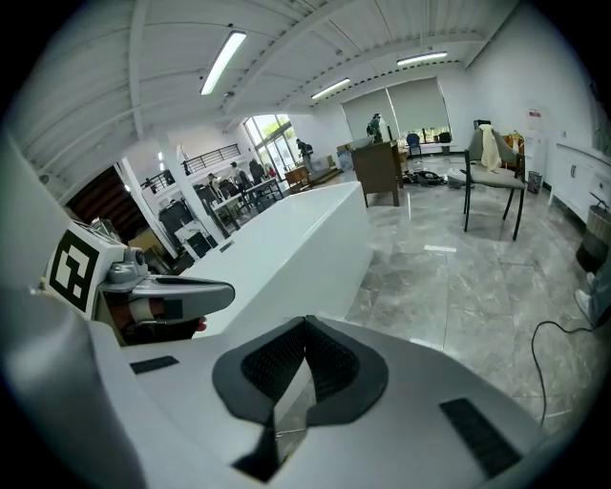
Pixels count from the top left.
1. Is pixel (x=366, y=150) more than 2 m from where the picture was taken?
No.
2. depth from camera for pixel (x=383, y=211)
1.55 m.
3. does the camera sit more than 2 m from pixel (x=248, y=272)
No.
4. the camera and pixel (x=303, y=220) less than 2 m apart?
Yes.
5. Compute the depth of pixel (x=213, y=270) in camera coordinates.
0.77 m.
